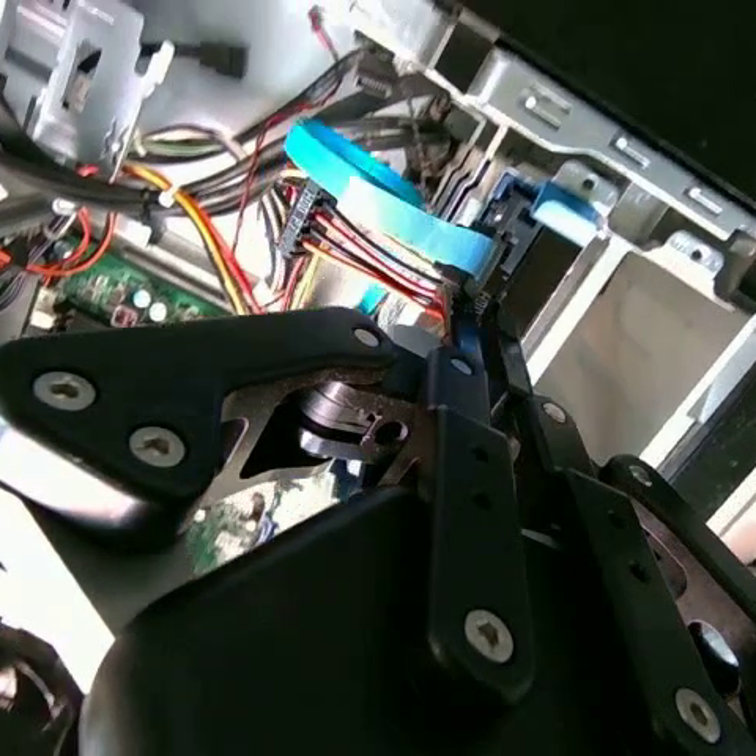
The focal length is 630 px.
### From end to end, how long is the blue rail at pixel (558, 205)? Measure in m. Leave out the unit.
0.019

